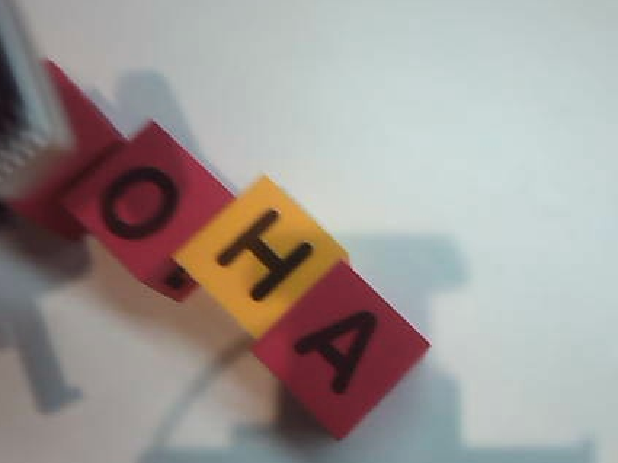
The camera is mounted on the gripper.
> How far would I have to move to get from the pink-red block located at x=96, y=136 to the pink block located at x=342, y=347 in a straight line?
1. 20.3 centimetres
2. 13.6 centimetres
2
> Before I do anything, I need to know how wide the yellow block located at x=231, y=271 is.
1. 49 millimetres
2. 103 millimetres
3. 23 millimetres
1
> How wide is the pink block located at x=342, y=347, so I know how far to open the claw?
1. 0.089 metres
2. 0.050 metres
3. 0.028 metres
2
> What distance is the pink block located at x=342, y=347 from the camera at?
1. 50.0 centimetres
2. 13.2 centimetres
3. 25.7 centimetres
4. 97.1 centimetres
3
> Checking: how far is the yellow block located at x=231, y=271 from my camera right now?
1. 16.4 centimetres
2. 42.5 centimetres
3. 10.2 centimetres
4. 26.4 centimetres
4
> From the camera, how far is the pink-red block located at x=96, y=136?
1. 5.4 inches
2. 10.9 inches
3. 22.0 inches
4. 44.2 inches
2
